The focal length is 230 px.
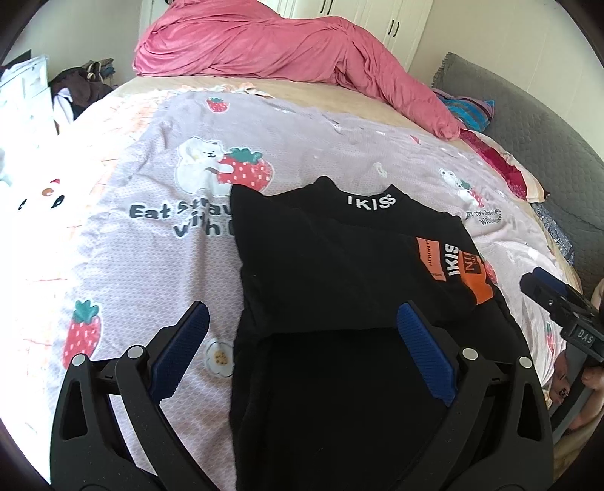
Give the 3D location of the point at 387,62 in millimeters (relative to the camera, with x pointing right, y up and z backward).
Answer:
(447, 935, -893)

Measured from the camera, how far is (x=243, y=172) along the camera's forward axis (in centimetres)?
32.8

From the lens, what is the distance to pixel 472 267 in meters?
0.281

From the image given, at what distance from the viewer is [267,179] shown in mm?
331

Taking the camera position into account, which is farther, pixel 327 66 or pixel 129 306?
pixel 327 66

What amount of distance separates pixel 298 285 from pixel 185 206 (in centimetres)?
16.1

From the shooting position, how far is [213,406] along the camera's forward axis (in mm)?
135

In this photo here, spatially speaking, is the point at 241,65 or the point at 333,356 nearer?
the point at 333,356

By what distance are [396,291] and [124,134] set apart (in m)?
0.572

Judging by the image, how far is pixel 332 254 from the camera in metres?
0.236

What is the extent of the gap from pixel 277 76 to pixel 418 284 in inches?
40.51

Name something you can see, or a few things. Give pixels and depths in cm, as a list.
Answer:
- bare sheet (132, 264): 19.3 cm

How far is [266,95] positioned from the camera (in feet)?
1.939

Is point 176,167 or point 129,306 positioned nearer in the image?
point 129,306

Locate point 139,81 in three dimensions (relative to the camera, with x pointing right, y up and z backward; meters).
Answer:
(-0.717, 0.706, -0.655)

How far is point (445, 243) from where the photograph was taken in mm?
311

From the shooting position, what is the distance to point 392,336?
0.204 m

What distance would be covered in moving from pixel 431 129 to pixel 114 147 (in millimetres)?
1113
